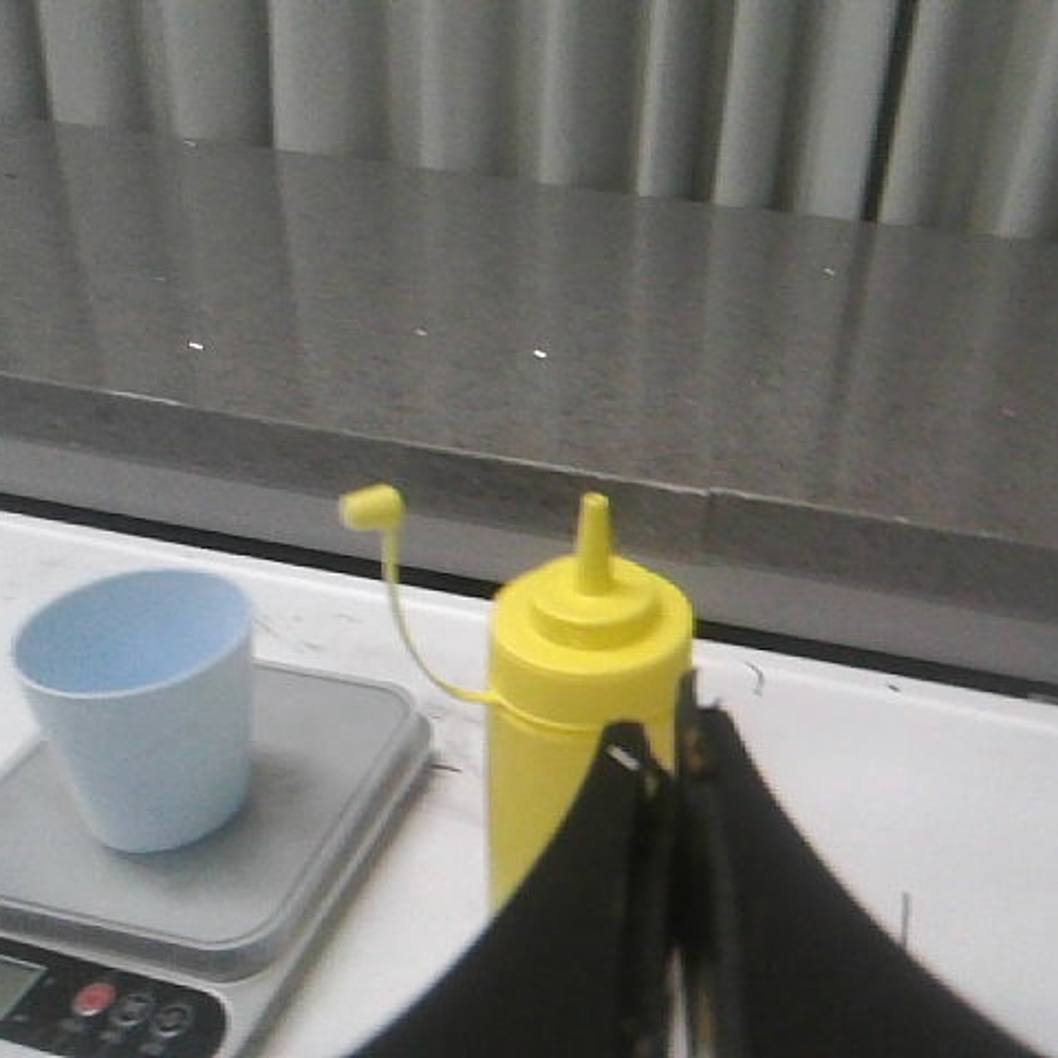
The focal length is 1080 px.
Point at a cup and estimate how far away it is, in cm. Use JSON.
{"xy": [164, 629], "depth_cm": 40.1}
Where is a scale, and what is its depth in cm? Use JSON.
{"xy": [91, 948], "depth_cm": 37.2}
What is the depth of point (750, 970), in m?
0.070
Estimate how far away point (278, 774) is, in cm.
42.5
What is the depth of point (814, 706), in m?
0.550
